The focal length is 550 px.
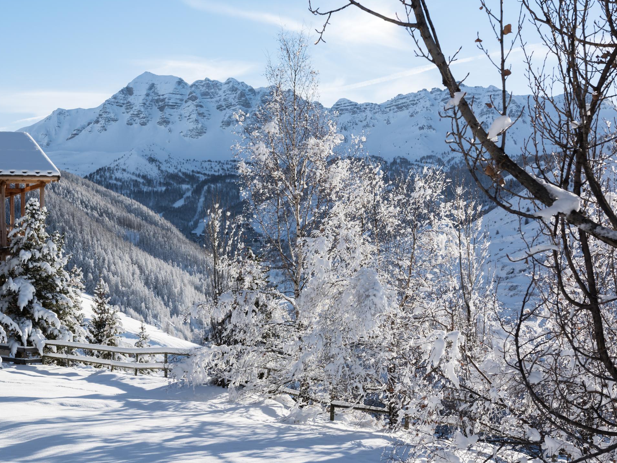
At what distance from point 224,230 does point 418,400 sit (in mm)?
11416

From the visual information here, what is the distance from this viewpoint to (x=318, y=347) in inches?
415

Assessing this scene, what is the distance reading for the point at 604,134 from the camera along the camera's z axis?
2791mm

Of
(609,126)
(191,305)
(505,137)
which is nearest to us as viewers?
(505,137)

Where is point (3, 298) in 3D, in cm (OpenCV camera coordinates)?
(-898, 199, 1604)

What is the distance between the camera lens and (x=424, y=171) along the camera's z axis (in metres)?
15.4

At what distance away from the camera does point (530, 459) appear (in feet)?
12.0

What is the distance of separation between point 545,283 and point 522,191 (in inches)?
44.7

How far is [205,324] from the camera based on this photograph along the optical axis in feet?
44.2

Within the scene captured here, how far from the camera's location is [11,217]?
1852 centimetres

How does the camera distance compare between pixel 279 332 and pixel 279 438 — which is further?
pixel 279 332

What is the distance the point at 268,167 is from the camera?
13.1 meters

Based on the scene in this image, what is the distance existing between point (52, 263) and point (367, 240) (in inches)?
408

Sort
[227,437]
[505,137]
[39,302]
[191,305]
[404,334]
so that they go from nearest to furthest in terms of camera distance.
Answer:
1. [505,137]
2. [227,437]
3. [404,334]
4. [191,305]
5. [39,302]

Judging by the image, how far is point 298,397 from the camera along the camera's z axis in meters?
12.0

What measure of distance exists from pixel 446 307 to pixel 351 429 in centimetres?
320

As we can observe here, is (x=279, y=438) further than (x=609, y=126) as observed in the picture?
Yes

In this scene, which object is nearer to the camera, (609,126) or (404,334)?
(609,126)

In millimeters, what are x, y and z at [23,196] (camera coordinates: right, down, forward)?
(-9948, -1217, 19067)

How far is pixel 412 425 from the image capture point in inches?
261

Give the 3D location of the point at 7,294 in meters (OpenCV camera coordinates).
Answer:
(-8.93, 1.87, 16.15)

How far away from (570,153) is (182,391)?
11.8m

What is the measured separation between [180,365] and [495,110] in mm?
10818
